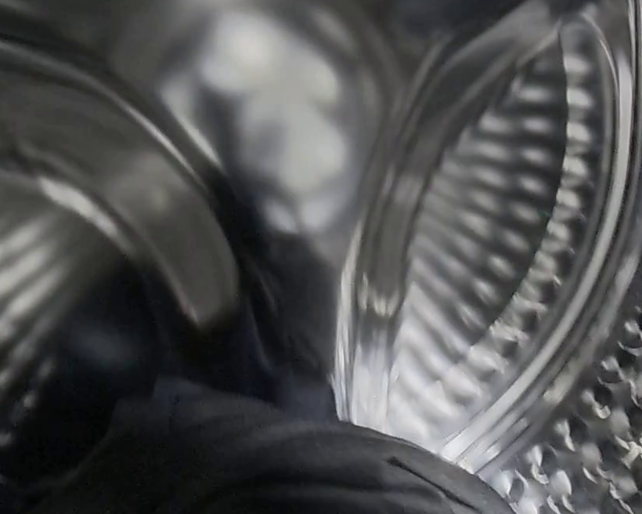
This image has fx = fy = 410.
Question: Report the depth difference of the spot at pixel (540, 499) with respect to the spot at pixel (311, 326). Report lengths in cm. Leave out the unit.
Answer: 4.6

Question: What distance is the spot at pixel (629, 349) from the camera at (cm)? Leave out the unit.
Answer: 22.4

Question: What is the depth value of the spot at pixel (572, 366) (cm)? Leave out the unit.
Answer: 24.6

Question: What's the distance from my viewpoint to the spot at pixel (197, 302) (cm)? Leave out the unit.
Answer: 15.6

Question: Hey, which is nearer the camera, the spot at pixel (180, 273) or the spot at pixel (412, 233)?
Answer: spot at pixel (180, 273)

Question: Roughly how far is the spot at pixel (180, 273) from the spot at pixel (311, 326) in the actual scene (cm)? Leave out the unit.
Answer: 5.7

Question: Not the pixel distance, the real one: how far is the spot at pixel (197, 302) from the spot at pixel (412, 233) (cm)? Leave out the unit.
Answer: 9.9

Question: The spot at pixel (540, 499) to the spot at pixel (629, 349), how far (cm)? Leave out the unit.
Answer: 11.3

